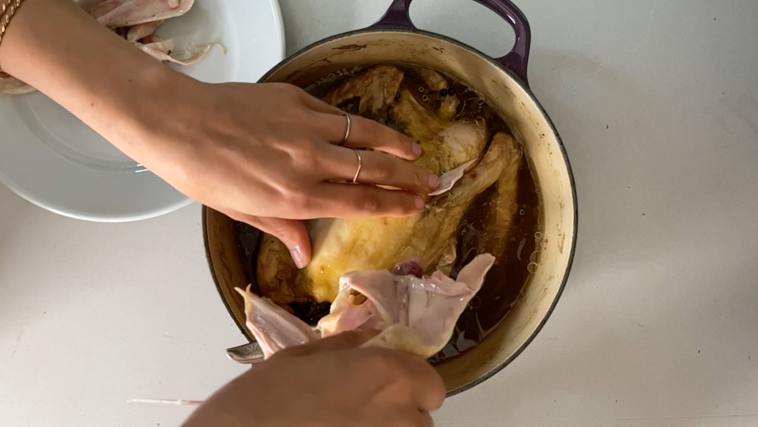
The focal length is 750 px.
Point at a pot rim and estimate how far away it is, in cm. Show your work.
Pixel: (542, 112)
Endpoints: (260, 82), (572, 261)
Apparent size = sqrt((572 - 260)**2 + (261 - 82)**2) = 360 px
True size ~ 23.8 cm
Depth = focal length * true size / apparent size = 750 * 23.8 / 360 = 49.6 cm
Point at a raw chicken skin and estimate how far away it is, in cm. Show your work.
Pixel: (378, 309)
Endpoints: (247, 327), (480, 288)
Apparent size = sqrt((480 - 247)**2 + (327 - 288)**2) = 236 px
True size ~ 14.1 cm
Depth = focal length * true size / apparent size = 750 * 14.1 / 236 = 44.8 cm
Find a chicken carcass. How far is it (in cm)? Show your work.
Pixel: (393, 231)
Endpoints: (276, 302), (472, 124)
Apparent size = sqrt((472 - 276)**2 + (302 - 124)**2) = 265 px
True size ~ 19.5 cm
Depth = focal length * true size / apparent size = 750 * 19.5 / 265 = 55.2 cm
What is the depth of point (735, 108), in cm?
59.2
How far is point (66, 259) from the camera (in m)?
0.604
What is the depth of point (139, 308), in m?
0.594
